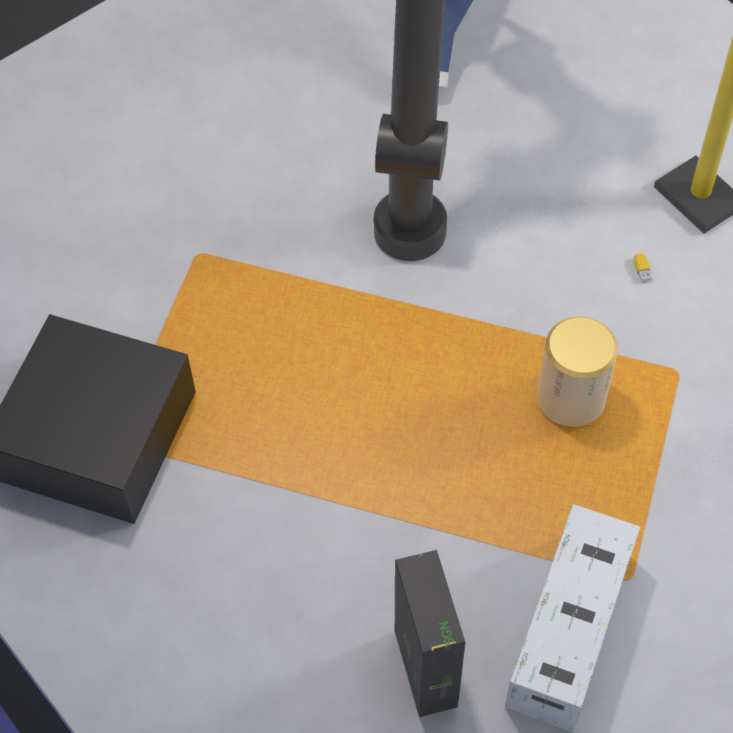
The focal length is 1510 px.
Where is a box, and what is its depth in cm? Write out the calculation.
Location: (572, 618)
Edge pixels: (537, 719), (605, 515)
Span in pixels = √((605 − 537)² + (719 − 515)²) = 215 px
Real span ≈ 20.7 cm
Depth = focal length × real span / span in pixels = 1510 × 20.7 / 215 = 145.4 cm
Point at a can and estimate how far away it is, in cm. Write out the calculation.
Location: (576, 371)
Edge pixels: (541, 364), (610, 378)
Span in pixels = √((610 − 541)² + (378 − 364)²) = 70 px
Real span ≈ 7.1 cm
Depth = focal length × real span / span in pixels = 1510 × 7.1 / 70 = 153.2 cm
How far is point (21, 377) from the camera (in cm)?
156.4
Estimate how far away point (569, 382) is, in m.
1.535
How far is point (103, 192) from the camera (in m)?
1.790
